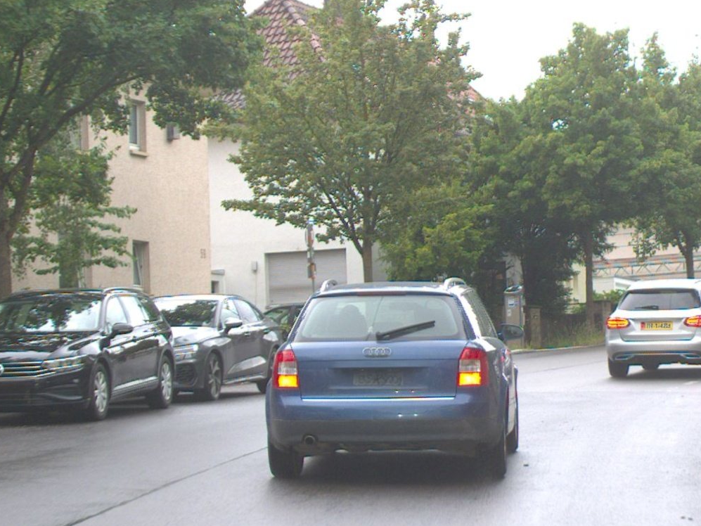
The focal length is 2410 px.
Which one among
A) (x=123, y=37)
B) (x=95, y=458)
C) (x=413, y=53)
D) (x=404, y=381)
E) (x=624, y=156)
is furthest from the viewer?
(x=624, y=156)

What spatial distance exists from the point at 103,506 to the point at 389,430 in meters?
2.10

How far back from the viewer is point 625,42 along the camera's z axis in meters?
58.6

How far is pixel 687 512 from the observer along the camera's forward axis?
14.5 m

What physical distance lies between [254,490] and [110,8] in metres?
14.5

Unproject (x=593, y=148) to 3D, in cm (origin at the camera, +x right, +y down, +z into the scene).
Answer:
(578, -270, 5712)

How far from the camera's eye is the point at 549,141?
2274 inches

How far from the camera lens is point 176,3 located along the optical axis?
32158 mm

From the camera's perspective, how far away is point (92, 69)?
1267 inches

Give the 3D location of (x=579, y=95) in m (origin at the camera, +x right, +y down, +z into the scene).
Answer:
(5.51, -4.01, 58.05)

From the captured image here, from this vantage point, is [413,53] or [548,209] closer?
[413,53]

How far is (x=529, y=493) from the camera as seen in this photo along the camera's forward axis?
16.2 m

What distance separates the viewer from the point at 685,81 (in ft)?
211

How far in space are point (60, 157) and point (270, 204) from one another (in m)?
15.3

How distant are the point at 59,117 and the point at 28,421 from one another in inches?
361

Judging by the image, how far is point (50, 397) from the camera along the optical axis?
1020 inches

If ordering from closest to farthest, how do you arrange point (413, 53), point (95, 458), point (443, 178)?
1. point (95, 458)
2. point (413, 53)
3. point (443, 178)

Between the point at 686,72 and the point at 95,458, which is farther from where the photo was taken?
the point at 686,72

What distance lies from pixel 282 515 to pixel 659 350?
2068 centimetres

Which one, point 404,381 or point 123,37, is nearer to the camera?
point 404,381

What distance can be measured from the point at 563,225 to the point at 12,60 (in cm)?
3226

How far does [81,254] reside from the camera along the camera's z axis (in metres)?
45.3

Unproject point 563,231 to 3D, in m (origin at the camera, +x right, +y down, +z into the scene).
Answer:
(5.36, -0.80, 60.52)
